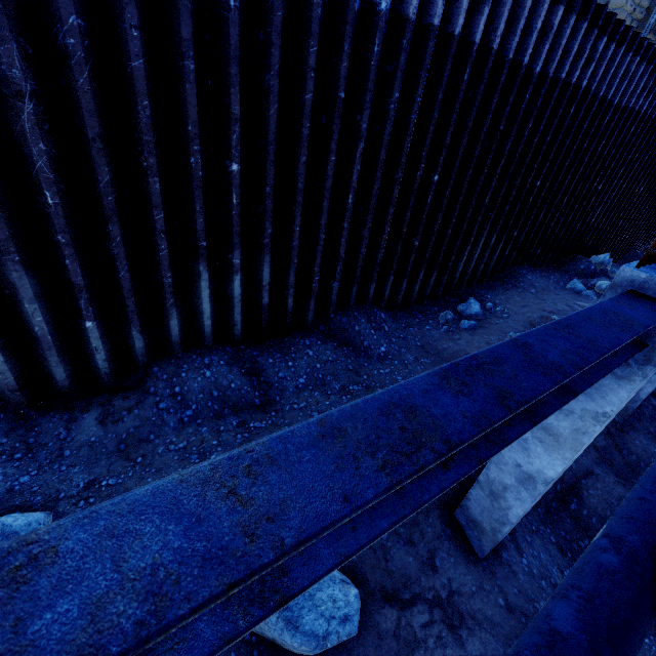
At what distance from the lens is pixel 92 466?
13.8 feet

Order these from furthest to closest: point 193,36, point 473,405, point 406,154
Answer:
1. point 406,154
2. point 193,36
3. point 473,405

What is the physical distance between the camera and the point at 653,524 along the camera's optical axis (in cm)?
394

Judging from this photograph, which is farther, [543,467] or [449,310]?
[449,310]

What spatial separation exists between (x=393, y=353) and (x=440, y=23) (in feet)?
18.0

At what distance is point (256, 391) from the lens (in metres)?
5.52

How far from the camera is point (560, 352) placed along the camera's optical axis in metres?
1.72

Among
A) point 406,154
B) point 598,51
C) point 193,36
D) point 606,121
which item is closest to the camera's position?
point 193,36

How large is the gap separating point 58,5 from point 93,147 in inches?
42.7

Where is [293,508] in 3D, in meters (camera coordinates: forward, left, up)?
(0.86, 0.09, -0.48)

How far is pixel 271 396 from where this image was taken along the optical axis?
5594 millimetres

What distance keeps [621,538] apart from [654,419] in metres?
5.49

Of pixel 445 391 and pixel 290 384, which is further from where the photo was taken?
pixel 290 384

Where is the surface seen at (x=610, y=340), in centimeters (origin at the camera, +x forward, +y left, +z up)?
(191, -165, -7)

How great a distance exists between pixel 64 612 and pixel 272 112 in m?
4.86

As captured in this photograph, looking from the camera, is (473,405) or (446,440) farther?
(473,405)

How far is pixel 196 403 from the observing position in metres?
4.93

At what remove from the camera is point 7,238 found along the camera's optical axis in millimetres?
3457

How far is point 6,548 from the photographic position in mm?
706

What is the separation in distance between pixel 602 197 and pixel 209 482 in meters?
15.0

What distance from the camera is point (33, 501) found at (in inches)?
151

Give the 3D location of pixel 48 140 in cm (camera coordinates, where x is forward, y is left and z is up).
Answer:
(328, 279, 187)

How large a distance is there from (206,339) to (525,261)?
32.8 ft
